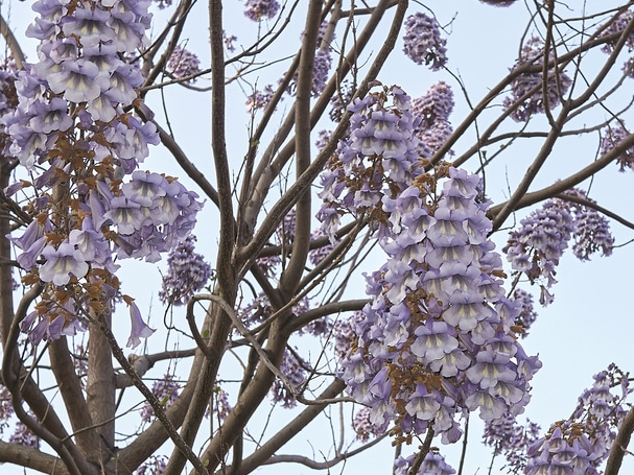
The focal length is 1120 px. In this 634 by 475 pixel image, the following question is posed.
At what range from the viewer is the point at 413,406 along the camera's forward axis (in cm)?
271

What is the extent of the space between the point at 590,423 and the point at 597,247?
2531mm

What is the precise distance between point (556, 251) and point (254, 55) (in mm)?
2053

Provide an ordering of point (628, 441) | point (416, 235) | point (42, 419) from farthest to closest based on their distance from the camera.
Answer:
point (42, 419), point (628, 441), point (416, 235)

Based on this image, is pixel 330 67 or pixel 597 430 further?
pixel 330 67

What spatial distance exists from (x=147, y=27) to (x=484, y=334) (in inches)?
45.9

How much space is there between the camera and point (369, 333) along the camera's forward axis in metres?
2.86

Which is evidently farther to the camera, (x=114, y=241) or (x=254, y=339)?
(x=254, y=339)

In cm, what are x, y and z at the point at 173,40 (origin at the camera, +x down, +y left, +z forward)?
(-106, 77, 623)

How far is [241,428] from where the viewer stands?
4.80 meters

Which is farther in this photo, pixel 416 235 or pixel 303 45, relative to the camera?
pixel 303 45

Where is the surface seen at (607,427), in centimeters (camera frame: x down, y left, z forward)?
(74, -113, 429)

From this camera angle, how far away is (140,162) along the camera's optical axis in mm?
2876

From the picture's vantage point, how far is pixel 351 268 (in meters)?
4.20

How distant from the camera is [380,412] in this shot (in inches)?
111

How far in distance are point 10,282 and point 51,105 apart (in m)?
4.21

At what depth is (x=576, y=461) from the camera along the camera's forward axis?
3.67 metres

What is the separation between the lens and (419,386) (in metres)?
2.70

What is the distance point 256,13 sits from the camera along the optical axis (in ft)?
26.7

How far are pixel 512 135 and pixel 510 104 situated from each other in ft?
0.54

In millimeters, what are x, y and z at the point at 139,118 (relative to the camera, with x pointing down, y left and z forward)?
(-302, 452, 2950)

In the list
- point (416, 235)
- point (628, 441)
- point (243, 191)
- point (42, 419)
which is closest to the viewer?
point (416, 235)

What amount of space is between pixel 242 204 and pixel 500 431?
133 inches
